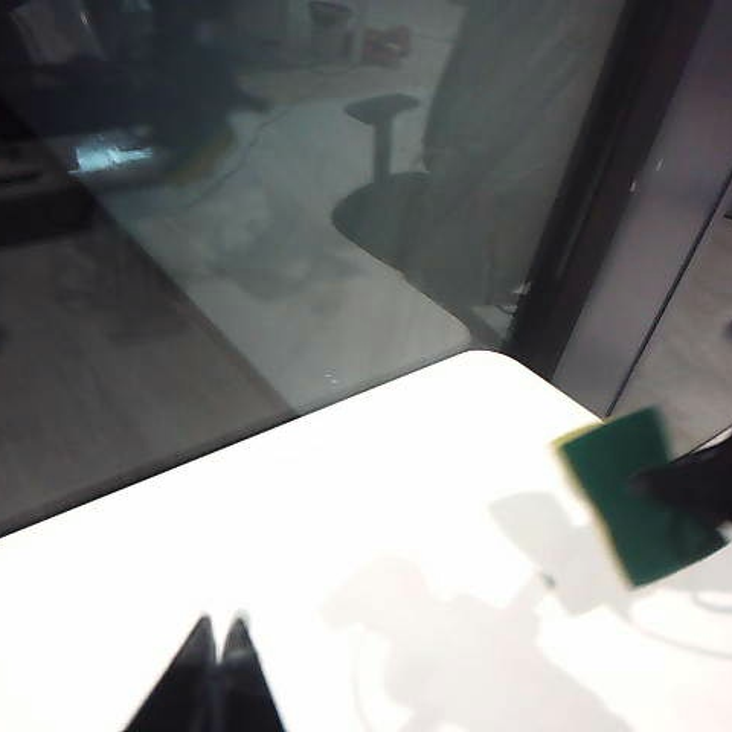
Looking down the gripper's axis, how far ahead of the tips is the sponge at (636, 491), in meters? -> 0.296
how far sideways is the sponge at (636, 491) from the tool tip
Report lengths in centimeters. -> right 23.4
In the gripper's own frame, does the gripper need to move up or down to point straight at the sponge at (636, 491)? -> down
